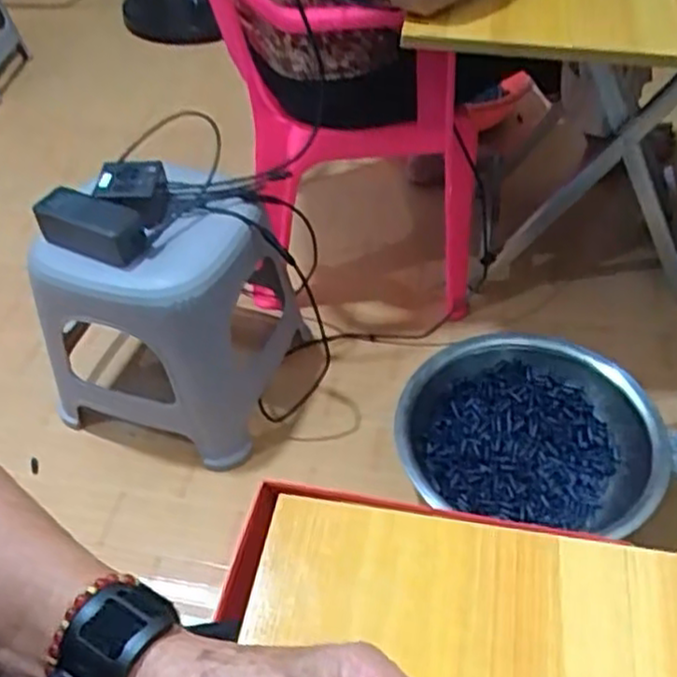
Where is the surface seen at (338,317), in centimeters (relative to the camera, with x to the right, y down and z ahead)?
(0.0, -3.4, 122.4)

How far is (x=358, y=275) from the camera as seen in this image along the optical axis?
135.7 centimetres

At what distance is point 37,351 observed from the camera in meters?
1.207

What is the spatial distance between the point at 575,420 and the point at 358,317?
0.396 metres

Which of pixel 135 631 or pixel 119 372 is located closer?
pixel 135 631

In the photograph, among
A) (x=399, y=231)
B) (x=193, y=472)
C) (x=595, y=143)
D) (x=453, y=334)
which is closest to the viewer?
(x=193, y=472)

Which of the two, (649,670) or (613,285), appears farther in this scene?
(613,285)

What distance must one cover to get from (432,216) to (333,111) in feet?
1.682

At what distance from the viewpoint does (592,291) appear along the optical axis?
4.122ft

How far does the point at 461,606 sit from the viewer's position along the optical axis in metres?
0.365

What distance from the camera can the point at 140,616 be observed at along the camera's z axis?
0.301m

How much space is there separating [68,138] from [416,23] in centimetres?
121.4

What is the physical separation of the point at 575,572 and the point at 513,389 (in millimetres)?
665

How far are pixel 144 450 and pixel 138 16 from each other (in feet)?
5.670

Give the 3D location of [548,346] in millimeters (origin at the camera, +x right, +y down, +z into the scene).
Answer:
(292, 12, 1015)

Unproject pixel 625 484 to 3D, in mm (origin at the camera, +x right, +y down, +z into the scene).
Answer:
(393, 200, 1002)

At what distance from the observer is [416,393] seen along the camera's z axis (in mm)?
1011

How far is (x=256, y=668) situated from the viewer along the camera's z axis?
0.923 ft

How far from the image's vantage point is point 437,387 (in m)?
1.026

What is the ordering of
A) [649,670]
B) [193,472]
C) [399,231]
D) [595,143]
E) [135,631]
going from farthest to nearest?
[399,231] > [595,143] > [193,472] > [649,670] > [135,631]

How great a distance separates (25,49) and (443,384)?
5.104 feet

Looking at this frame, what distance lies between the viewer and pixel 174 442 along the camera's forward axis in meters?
1.064

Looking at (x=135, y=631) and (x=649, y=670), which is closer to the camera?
(x=135, y=631)
